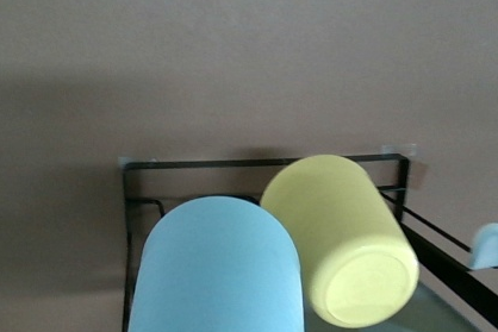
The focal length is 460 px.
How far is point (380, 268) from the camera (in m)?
0.230
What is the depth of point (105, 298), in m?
0.377
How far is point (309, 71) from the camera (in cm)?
34.5
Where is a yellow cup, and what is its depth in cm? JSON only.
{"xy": [358, 261], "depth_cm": 22.8}
